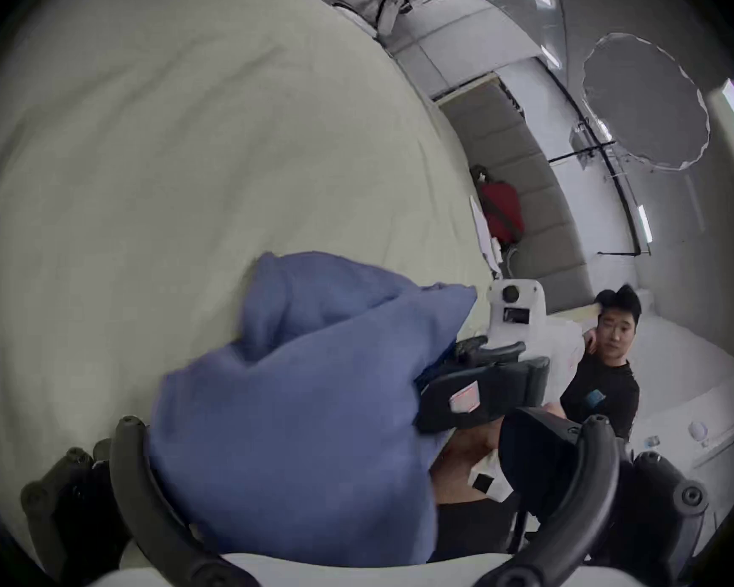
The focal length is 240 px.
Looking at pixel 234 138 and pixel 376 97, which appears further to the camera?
pixel 376 97

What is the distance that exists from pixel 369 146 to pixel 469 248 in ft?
1.097

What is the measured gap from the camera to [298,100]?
0.529 ft

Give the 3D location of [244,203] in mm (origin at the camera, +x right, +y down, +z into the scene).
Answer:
(-63, -47, 109)

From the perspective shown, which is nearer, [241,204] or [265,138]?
[241,204]

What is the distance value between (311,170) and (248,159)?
51 millimetres

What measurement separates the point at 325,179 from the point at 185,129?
106mm

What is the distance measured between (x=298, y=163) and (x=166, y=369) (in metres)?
0.146

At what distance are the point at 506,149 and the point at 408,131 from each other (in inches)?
28.90

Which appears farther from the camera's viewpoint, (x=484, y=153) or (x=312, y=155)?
(x=484, y=153)

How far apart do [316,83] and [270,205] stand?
189mm

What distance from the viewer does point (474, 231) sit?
58.4cm

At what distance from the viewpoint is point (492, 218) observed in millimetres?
757

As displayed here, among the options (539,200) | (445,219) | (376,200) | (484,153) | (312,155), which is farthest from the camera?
(484,153)

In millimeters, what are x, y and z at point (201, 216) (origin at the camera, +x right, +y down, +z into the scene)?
(-76, -35, 90)

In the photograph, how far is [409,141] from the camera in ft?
1.195

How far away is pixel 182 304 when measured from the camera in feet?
0.257

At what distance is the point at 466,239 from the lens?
0.482 metres

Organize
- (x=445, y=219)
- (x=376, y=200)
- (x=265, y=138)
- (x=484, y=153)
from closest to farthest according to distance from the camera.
(x=265, y=138), (x=376, y=200), (x=445, y=219), (x=484, y=153)

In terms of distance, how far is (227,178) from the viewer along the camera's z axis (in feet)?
0.341

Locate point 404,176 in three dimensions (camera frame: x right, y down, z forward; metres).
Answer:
(0.049, -0.154, 0.290)

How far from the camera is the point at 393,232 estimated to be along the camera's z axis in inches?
8.90

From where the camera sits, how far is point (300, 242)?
0.443ft
